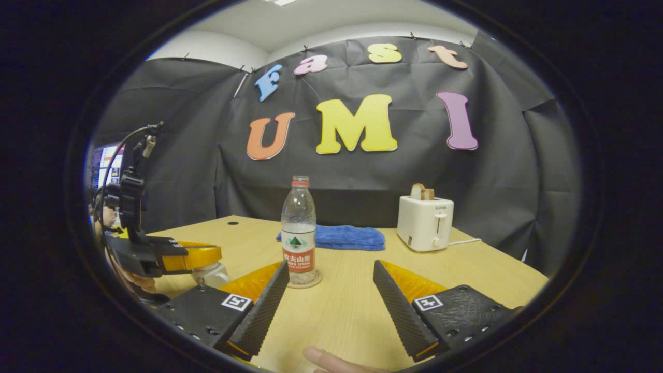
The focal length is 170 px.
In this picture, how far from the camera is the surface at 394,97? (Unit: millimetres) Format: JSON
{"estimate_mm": 589}
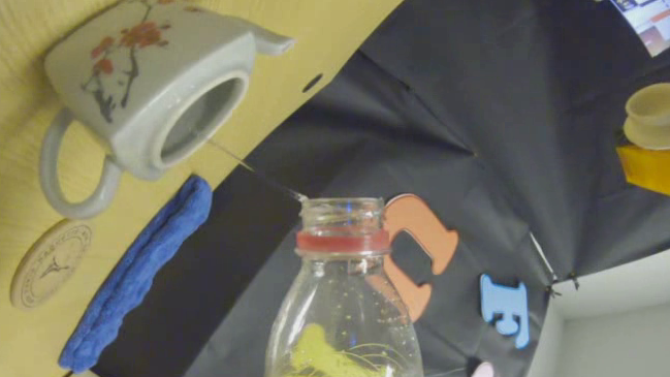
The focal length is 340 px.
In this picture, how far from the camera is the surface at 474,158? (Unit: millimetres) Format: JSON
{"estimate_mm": 1206}
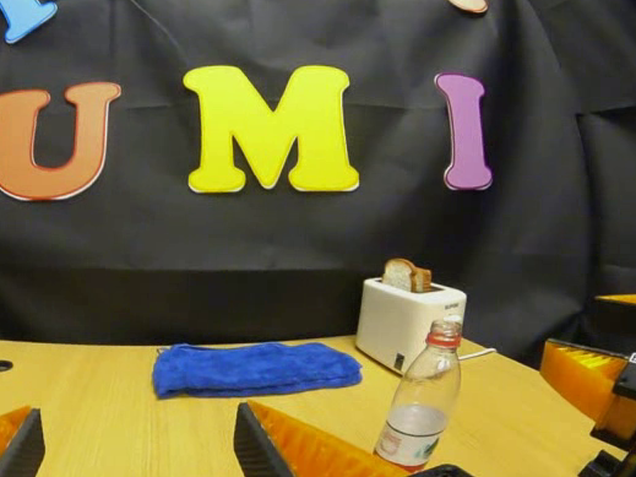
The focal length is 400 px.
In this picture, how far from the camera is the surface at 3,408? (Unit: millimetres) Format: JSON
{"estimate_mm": 339}
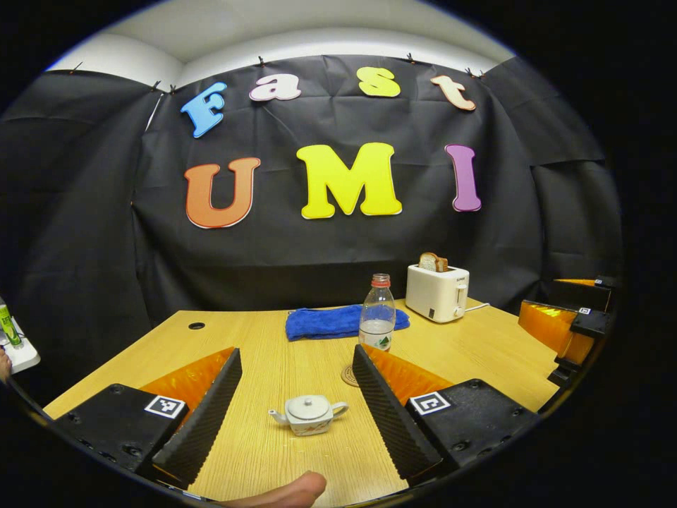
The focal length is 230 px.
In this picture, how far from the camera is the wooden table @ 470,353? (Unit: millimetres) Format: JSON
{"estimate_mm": 388}
